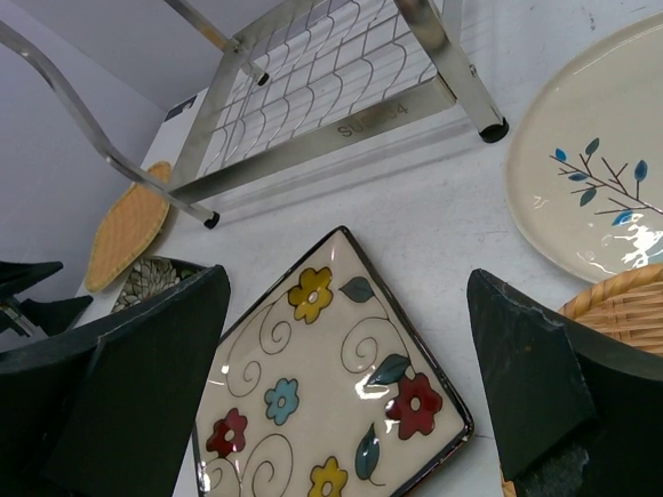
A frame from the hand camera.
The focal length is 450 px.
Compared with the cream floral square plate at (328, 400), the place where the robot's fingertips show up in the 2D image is higher.
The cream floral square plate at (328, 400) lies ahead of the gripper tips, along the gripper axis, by 2.5 centimeters.
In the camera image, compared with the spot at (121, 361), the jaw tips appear higher.
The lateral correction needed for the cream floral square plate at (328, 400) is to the left.
